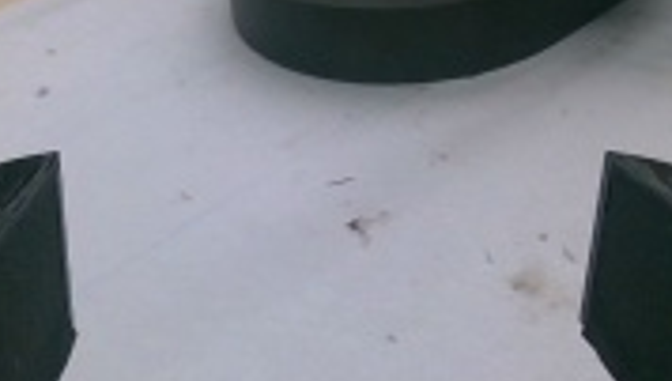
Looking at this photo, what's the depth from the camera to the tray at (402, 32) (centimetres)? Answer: It's 28.5 cm away.
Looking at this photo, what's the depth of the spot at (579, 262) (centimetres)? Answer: It's 22.4 cm away.
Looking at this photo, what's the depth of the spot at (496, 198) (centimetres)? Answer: It's 24.7 cm away.
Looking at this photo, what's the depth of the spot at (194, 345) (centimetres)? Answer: It's 21.2 cm away.
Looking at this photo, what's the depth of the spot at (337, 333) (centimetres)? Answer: It's 21.1 cm away.
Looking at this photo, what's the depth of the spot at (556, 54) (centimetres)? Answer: It's 30.6 cm away.
